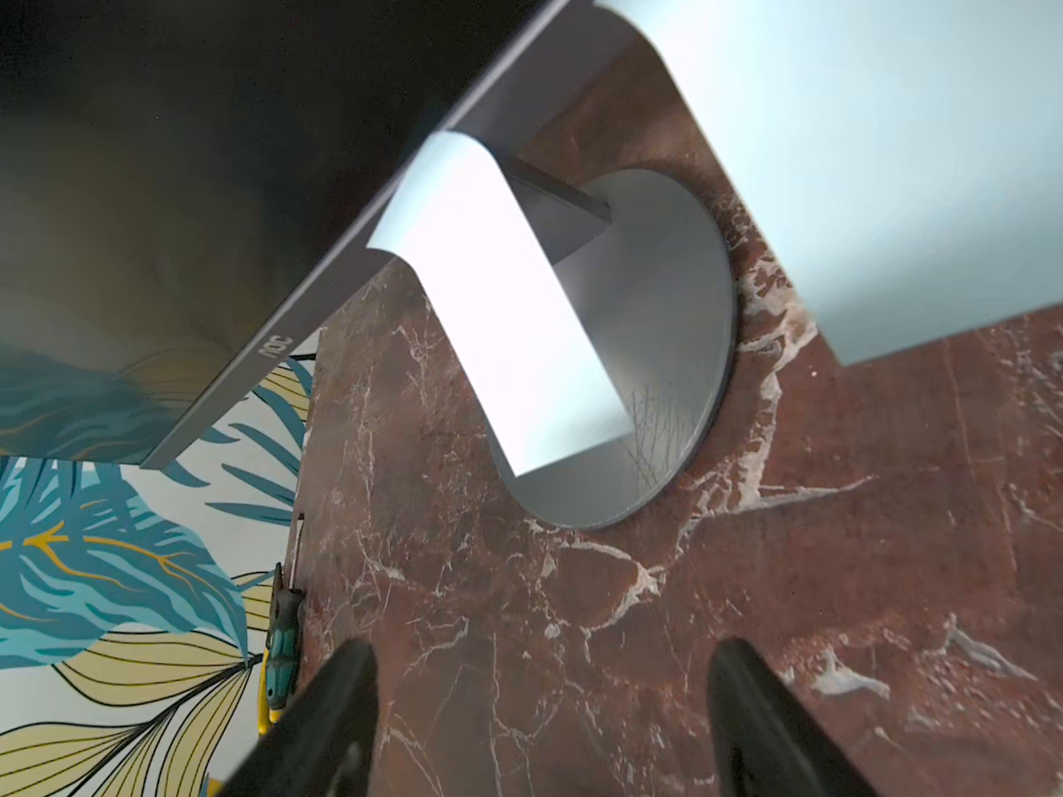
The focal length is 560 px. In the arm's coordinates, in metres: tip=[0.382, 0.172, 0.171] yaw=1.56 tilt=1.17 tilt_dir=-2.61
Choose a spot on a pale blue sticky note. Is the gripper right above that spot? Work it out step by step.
Pale blue sticky note: at (921, 31)
Going straight down, the gripper lands at: (910, 653)
Gap right in the image ≈ 0.076 m
Gap up in the image ≈ 0.071 m
Image right, in the arm's axes = (cos(yaw), sin(yaw)) = (cos(1.56), sin(1.56)) = (0.011, 1.000)
Image up, in the arm's axes = (-sin(yaw), cos(yaw)) = (-1.000, 0.011)
Move = gap right × image right + gap up × image up = 0.076 × (0.011, 1.000) + 0.071 × (-1.000, 0.011) = (-0.070, 0.077) m
Goal = tip + move = (0.382, 0.172) + (-0.070, 0.077) = (0.312, 0.249) m
Distance to move = √((-0.070)² + 0.077²) = 0.104 m
Lined up (within 0.02 m)? 0.104 ≥ 0.02, so no
